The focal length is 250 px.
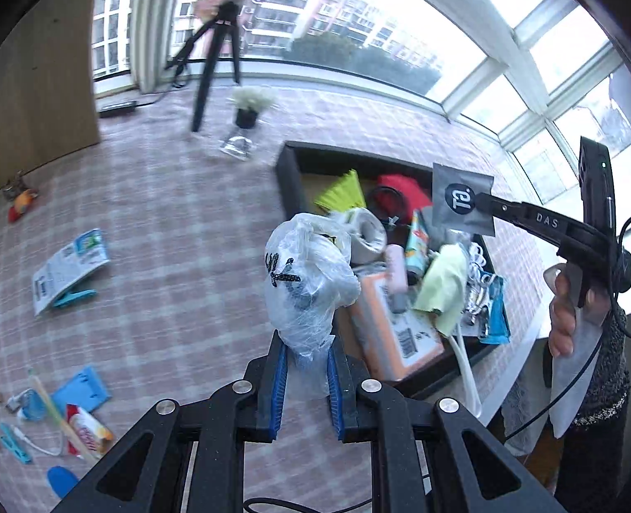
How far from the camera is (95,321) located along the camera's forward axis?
0.549 feet

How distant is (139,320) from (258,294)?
122 millimetres

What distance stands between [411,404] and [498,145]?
4.972ft

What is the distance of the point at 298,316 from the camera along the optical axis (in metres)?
0.099

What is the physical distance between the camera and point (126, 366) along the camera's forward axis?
6.59 inches

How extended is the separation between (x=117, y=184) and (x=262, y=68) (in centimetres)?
34.7

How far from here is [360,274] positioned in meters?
0.273

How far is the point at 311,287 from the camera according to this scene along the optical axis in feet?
0.324

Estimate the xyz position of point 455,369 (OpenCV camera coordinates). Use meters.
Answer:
(0.172, 0.134, 0.253)

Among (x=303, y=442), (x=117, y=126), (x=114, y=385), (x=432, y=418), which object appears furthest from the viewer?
(x=117, y=126)

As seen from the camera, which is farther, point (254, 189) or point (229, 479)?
point (254, 189)

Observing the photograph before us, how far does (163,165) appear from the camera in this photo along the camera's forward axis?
255 millimetres

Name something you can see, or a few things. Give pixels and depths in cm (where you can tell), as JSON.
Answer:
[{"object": "blue stand", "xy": [82, 389]}, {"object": "crumpled clear plastic bag", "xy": [307, 275]}, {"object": "black box", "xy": [289, 178], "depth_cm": 27.0}, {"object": "small flower vase", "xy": [245, 114], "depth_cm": 25.2}, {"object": "tripod", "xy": [212, 65], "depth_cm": 23.7}, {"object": "blue clip", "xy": [75, 298]}]

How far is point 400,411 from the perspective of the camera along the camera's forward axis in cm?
6.2

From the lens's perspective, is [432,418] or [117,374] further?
[117,374]

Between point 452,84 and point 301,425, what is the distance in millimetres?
967

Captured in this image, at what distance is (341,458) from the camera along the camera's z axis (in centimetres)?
20.9

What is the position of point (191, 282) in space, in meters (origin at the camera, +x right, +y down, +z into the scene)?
(-0.119, 0.024, 0.224)
